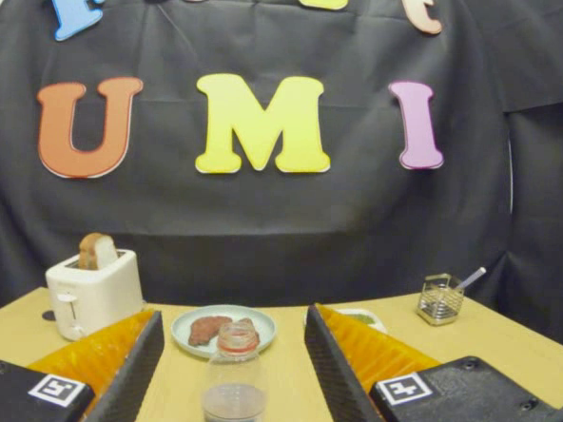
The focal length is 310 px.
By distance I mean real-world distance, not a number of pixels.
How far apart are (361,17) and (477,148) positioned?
635mm

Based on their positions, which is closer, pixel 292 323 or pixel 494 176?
pixel 292 323

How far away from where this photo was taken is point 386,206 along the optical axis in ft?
2.730

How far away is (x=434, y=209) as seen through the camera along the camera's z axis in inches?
34.36

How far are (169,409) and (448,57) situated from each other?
4.309 ft

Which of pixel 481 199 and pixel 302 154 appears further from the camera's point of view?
pixel 481 199

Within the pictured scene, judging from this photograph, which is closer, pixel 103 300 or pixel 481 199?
pixel 103 300

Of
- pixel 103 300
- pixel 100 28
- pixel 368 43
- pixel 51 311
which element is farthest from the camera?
pixel 368 43

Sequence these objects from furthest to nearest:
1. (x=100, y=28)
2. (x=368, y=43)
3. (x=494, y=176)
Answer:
(x=494, y=176), (x=368, y=43), (x=100, y=28)

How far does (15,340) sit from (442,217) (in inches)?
45.30

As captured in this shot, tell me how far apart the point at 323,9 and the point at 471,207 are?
2.864 ft

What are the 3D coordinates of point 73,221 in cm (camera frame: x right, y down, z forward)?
(-53.0, 4.0, 67.5)

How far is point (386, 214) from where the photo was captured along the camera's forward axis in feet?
2.743

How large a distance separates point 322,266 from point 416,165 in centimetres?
42.7

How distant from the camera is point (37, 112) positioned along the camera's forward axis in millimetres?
633

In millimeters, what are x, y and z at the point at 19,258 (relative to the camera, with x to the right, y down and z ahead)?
(-739, 173, 652)

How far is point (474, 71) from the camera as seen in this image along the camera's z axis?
2.957 ft

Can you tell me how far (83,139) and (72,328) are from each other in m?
0.546

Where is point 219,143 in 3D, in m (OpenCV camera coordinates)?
(-0.152, -0.194, 0.746)

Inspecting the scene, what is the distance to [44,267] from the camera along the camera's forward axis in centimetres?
66.8

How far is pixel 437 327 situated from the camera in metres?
0.561

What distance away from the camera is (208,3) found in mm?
723

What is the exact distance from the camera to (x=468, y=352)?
17.22 inches
